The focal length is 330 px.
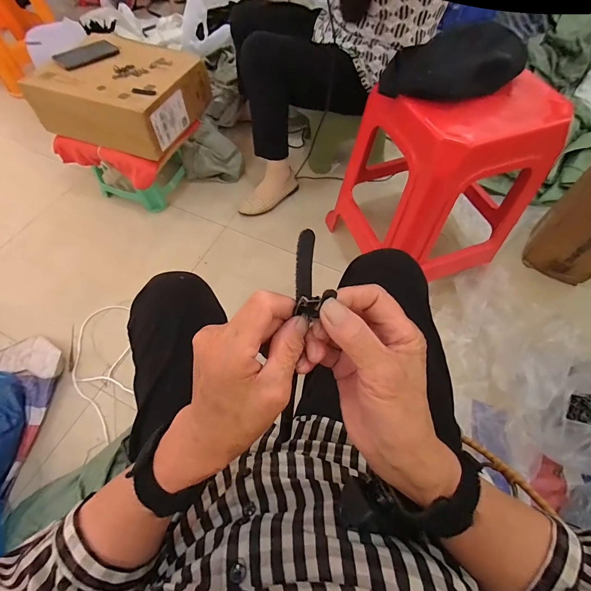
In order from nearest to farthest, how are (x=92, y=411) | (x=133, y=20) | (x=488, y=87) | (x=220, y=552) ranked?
(x=220, y=552)
(x=488, y=87)
(x=92, y=411)
(x=133, y=20)

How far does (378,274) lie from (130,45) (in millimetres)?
1072

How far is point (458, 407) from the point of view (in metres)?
0.809

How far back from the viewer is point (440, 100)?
2.112 feet

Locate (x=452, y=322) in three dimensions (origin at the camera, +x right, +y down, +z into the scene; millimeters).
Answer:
(435, 75, 905)

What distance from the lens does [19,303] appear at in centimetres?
94.2

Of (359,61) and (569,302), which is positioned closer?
(359,61)

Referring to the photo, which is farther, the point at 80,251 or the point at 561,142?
the point at 80,251

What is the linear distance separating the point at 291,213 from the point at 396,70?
0.541 m

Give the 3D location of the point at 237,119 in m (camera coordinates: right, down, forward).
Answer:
(-0.228, -0.699, 1.298)

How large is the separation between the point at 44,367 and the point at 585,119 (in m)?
1.997

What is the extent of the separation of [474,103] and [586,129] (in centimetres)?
99.4

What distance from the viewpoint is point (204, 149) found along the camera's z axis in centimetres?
115.4

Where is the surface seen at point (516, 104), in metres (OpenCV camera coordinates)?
(0.429, -0.371, 0.637)

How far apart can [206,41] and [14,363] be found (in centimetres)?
127.0

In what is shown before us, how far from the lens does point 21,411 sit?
0.770m

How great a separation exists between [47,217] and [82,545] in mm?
1172

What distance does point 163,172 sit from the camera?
1.129m

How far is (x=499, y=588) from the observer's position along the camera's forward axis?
0.744ft

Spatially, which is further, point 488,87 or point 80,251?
point 80,251

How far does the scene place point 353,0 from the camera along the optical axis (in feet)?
2.779

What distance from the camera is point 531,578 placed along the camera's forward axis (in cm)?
22.5

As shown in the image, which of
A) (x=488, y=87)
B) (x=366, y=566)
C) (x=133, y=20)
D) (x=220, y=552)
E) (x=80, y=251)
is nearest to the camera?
(x=366, y=566)
